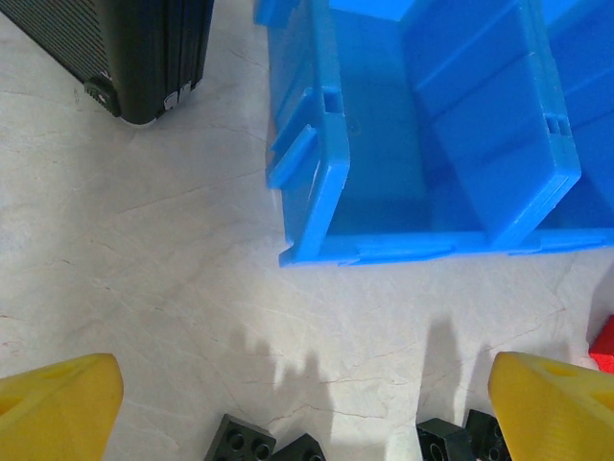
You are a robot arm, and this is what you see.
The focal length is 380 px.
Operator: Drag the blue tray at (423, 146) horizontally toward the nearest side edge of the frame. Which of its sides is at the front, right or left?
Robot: Right
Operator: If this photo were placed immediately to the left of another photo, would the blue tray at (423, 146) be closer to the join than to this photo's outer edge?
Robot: Yes
